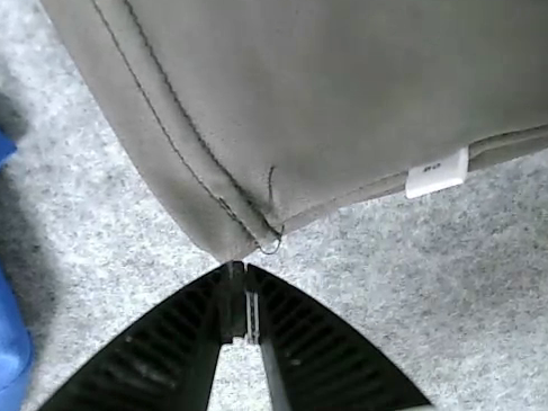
> Quick one: depth of the spot at 119,354?
9.5 cm
> Along the viewing direction, how far away is the spot at 285,8?
12.8 cm
> How far does the spot at 178,33 lie from the point of view of this shot?
13.0 cm
> Measure how far the spot at 172,350 and the spot at 178,33 are from each other.
7.9 cm
> distance camera the spot at 172,350
9.7 cm
